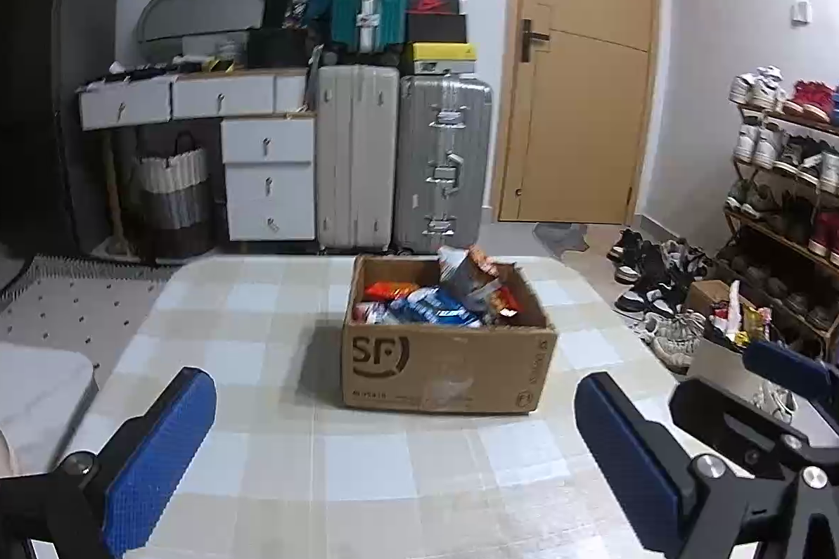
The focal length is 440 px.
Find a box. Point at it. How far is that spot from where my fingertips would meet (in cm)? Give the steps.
Where the fingertips would meet: pixel (398, 361), depth ≈ 13.1 cm
Box: pixel (393, 365), depth ≈ 44.8 cm
Forward = object depth - fingertip depth = 44.8 - 13.1 = 31.7 cm
Right of the fingertips ≈ -0.5 cm
Down from the fingertips ≈ 8.9 cm
Total distance = sqrt(forward^2 + right^2 + down^2) = sqrt(31.7^2 + (-0.5)^2 + 8.9^2) = 32.9 cm
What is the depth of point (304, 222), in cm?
201.6
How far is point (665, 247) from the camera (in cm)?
218.6
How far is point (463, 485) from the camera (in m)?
0.386
